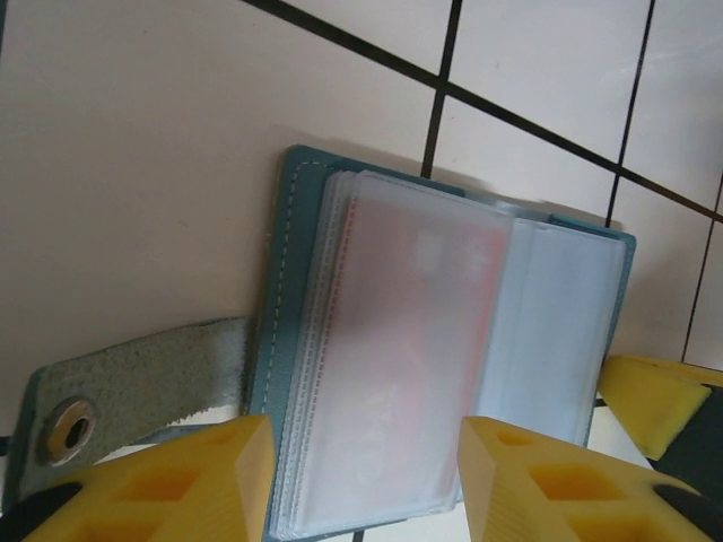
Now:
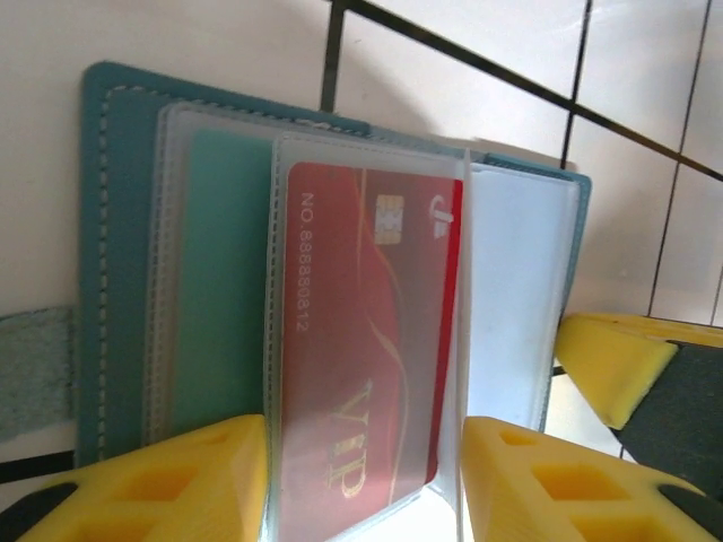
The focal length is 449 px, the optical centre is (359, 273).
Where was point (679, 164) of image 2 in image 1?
[714, 221]
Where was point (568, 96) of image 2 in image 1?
[615, 160]
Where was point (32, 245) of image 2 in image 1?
[232, 271]
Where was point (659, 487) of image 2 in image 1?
on the gripper
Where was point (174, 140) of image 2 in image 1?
[334, 200]
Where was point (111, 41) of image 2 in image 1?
[297, 128]
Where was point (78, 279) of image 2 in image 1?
[257, 297]
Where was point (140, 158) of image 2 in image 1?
[312, 212]
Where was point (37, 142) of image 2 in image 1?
[245, 199]
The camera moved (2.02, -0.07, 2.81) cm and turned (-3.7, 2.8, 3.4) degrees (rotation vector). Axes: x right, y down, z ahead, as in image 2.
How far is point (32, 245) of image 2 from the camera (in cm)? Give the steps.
Match in image 1: (232, 271)
Lens distortion: small
Corrected for the turn = (232, 271) rotated by (3.7, -2.8, -3.4) degrees = (207, 250)
Disparity in x = 207 − 32 = 175 px
Pixels from centre = 207 − 359 = -152 px
Depth = (focal length × move right − pixels from centre × move ahead) ÷ disparity = (449 × 2.02 − (-152) × 2.81) ÷ 175 = (906.98 − (-427.12)) ÷ 175 = 1334.1 ÷ 175 = 7.6 cm
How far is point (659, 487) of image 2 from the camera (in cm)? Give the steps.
Match in image 1: it moves with the camera, so can't triangulate
Depth by eye ≈ 6.3 cm
